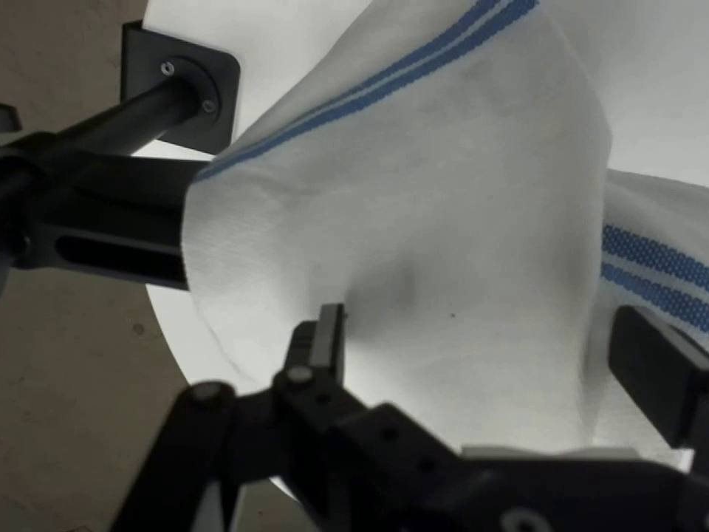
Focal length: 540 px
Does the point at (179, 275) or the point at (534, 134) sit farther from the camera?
the point at (179, 275)
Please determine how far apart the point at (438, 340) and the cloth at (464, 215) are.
3.8 cm
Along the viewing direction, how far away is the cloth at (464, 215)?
15.8 cm
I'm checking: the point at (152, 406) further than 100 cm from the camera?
yes
